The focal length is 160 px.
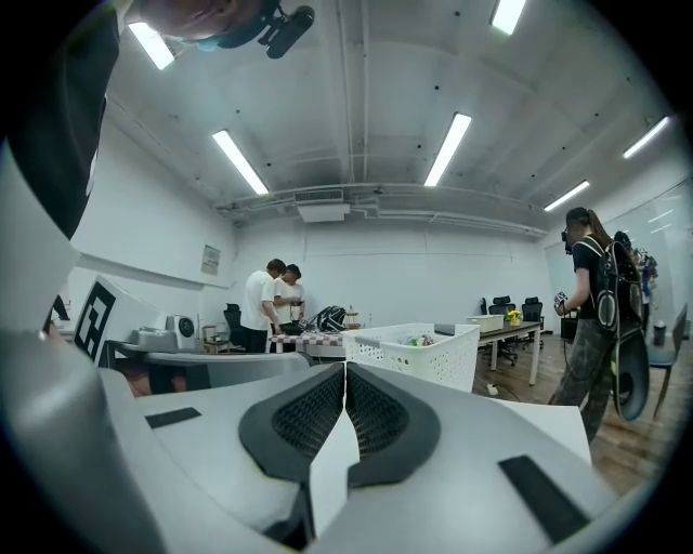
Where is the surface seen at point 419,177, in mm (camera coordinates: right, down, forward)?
(1511, -2117, 2882)

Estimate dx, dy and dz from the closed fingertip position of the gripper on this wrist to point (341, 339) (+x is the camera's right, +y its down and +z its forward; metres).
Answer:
(-0.038, 0.514, 1.415)

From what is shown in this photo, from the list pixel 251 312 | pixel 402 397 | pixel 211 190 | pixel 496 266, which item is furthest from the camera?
pixel 496 266

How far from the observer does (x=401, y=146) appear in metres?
2.201

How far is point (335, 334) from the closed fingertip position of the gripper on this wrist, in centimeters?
169.0

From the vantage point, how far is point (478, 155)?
82.51 inches

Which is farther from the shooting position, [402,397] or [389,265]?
[389,265]

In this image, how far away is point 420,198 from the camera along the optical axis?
10.280 ft

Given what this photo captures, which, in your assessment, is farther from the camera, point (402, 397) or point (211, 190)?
point (211, 190)

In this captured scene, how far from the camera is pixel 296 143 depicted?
197.9 cm

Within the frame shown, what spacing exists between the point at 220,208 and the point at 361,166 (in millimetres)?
2927

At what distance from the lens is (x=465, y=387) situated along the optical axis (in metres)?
0.317

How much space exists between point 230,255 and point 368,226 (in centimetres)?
314.5

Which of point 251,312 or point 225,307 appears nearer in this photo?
point 251,312

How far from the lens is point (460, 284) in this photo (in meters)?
3.021

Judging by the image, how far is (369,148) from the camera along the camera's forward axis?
2283 millimetres

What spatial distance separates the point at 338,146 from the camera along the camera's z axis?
2098 mm

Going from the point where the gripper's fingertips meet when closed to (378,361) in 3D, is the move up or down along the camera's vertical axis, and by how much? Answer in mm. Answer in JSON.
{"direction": "down", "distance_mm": 99}

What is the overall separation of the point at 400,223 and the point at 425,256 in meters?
0.883

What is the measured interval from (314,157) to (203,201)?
2.268 metres

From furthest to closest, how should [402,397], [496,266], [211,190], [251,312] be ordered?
[496,266]
[211,190]
[251,312]
[402,397]

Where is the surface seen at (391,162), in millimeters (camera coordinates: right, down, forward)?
(825, -2154, 2555)

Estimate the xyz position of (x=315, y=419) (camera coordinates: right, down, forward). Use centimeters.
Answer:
(-2.0, 8.9, 8.5)

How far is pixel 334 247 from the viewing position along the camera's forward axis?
328.4 cm

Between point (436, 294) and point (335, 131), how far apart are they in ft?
10.919

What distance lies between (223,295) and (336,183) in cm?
331.2

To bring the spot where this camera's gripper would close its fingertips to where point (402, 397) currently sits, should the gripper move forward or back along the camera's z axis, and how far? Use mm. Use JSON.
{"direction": "back", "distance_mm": 26}
